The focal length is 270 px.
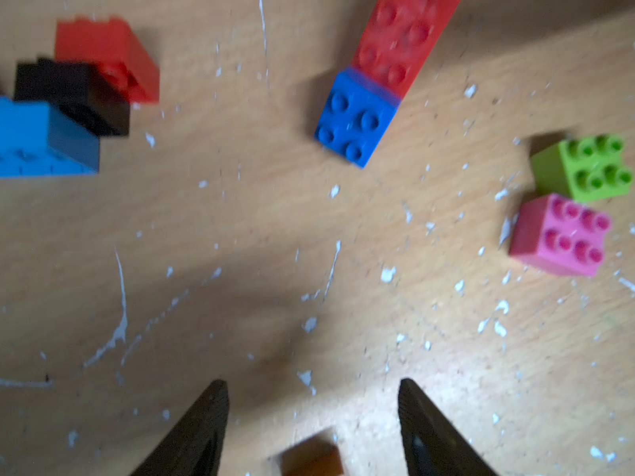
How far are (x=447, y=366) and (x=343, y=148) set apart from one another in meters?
0.12

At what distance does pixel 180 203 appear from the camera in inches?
5.66

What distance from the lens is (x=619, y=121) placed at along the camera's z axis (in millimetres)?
175

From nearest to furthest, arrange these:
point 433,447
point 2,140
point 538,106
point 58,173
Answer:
1. point 433,447
2. point 2,140
3. point 58,173
4. point 538,106

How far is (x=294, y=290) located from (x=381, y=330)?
51 mm

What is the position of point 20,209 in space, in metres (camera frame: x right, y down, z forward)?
(-0.159, -0.014, 0.135)

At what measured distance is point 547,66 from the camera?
0.575 feet

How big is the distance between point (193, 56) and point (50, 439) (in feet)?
0.67

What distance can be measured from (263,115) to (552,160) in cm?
16.2

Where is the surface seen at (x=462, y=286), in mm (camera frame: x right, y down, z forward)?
(81, 26, 153)

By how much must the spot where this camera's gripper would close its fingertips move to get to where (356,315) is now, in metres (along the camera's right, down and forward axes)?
(0.025, -0.012, 0.051)

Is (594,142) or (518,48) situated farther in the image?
(518,48)

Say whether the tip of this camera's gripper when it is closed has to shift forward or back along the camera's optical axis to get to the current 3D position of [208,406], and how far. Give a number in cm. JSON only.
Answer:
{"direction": "back", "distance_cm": 1.8}

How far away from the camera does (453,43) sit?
17.1 cm

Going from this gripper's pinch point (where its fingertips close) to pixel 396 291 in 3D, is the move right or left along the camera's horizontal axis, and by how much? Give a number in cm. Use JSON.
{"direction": "right", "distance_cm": 4.7}

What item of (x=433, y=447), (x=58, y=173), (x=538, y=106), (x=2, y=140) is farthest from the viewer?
(x=538, y=106)

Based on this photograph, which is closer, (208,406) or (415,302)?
(208,406)

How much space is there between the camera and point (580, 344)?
155 millimetres

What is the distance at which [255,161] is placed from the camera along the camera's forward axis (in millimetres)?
150

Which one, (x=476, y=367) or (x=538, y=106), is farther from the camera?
(x=538, y=106)

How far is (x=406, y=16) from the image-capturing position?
11.9 cm

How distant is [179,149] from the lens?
14.7 cm

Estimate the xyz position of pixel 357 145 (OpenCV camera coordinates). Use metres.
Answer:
(0.019, -0.043, 0.133)

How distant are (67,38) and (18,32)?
70mm

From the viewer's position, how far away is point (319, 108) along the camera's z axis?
15.8cm

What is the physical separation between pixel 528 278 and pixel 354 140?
0.12 m

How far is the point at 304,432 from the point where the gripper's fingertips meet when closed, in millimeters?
59
